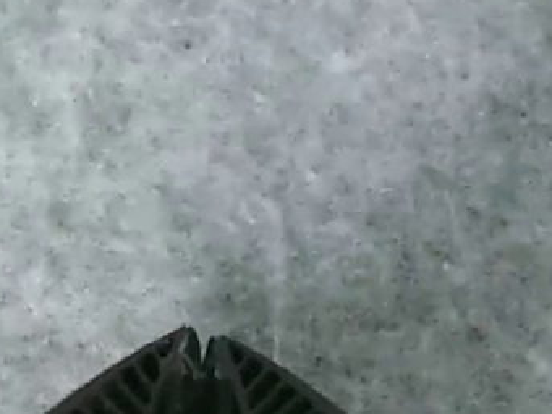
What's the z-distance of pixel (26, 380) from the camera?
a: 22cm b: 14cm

b

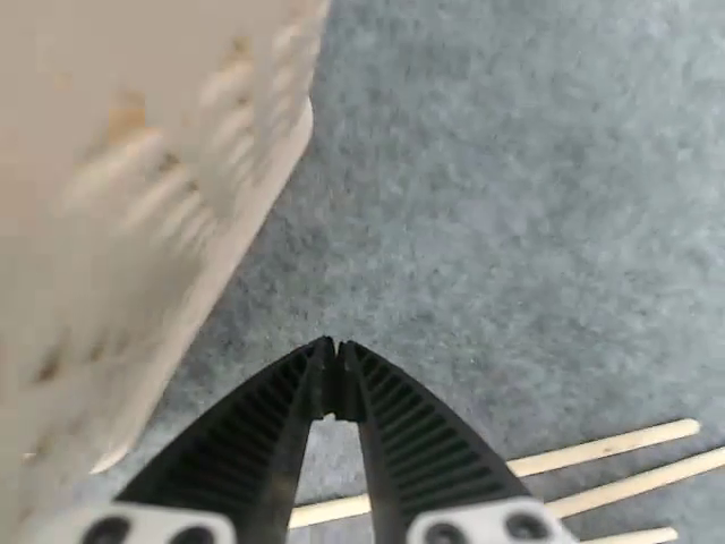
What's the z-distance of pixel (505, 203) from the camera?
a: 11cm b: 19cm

b

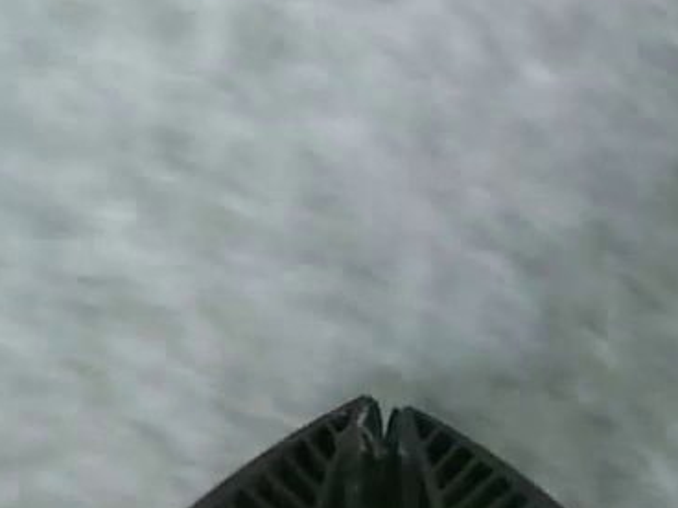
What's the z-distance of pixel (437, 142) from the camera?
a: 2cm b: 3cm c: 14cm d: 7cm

c

